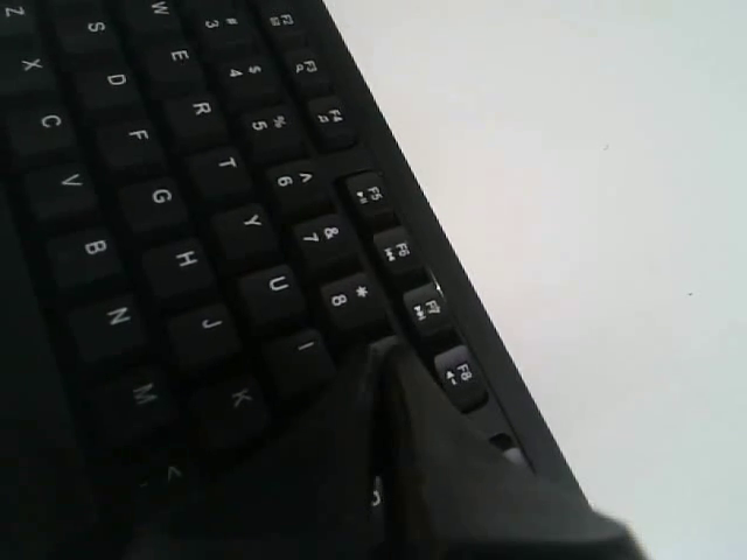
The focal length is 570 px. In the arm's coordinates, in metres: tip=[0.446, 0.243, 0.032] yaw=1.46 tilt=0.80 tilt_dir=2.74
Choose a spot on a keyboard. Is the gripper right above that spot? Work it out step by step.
Keyboard: at (218, 221)
Where the gripper would land: (348, 430)
Error right in the picture ≈ -0.037 m
Error up in the picture ≈ 0.052 m
Picture right, in the arm's axes = (cos(yaw), sin(yaw)) = (cos(1.46), sin(1.46)) = (0.111, 0.994)
Picture up, in the arm's axes = (-sin(yaw), cos(yaw)) = (-0.994, 0.111)
Move = error right * picture right + error up * picture up = -0.037 * (0.111, 0.994) + 0.052 * (-0.994, 0.111) = (-0.056, -0.031) m
Goal = tip + move = (0.446, 0.243) + (-0.056, -0.031) = (0.390, 0.212) m
Length of the move = sqrt((-0.056)^2 + (-0.031)^2) = 0.064 m
Lined up (within 0.02 m)? 0.064 >= 0.02, so no
